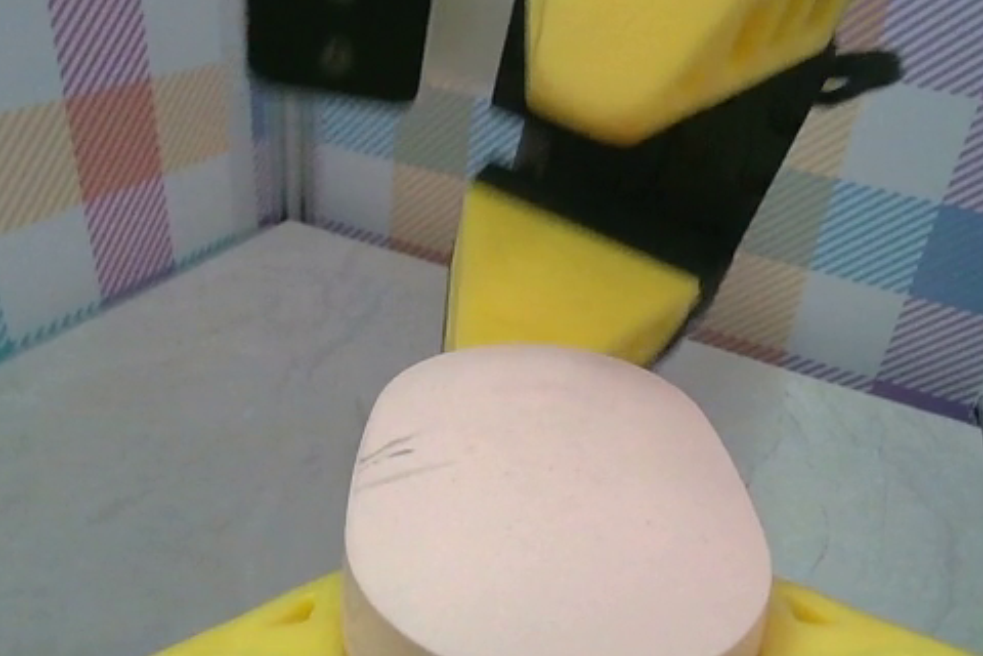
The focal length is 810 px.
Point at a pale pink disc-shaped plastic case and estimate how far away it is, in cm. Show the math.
Position in the image: (560, 570)
Edge pixels: (345, 579), (771, 579)
Apparent span = 771 − 345 = 426 px
Physical span ≈ 3.5 cm
Distance from the camera = focal length × physical span ÷ apparent span = 810 × 3.5 ÷ 426 = 6.7 cm
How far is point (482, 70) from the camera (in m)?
0.190
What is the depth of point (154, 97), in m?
0.704
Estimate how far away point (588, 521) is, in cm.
7.0
